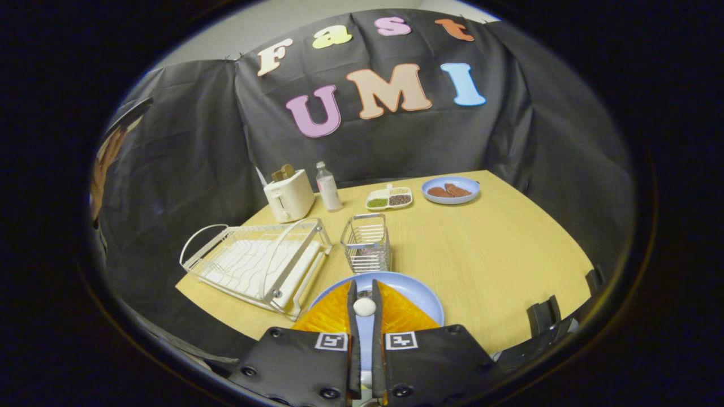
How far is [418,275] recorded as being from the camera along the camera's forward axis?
1.067 ft

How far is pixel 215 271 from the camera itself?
1.338 ft

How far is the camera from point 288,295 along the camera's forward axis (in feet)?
0.980

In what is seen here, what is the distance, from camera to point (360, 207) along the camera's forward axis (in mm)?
646

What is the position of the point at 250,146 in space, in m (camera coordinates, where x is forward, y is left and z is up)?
(0.991, 0.769, 0.496)

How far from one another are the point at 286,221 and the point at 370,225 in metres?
0.345

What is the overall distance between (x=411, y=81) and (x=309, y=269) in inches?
37.65

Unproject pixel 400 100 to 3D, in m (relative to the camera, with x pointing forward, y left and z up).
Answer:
(0.717, -0.163, 0.595)

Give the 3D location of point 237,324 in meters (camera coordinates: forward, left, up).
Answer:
(0.248, 0.277, -0.283)

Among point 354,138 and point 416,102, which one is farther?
point 354,138

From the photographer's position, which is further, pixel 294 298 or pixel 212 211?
pixel 212 211

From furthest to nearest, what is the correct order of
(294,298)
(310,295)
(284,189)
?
1. (284,189)
2. (310,295)
3. (294,298)

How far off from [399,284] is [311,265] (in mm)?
191

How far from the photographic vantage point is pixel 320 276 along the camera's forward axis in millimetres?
376

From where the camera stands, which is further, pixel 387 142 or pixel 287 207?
pixel 387 142

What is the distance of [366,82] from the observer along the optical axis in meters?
0.693

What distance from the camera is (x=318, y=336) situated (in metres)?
0.062

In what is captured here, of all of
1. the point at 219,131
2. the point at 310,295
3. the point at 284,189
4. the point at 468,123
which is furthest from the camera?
the point at 219,131

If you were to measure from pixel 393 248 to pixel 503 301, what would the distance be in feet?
0.908

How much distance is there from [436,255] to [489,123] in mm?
780

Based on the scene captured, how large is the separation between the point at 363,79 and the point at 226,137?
0.908m

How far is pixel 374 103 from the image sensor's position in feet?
2.468

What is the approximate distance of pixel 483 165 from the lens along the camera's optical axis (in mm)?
757
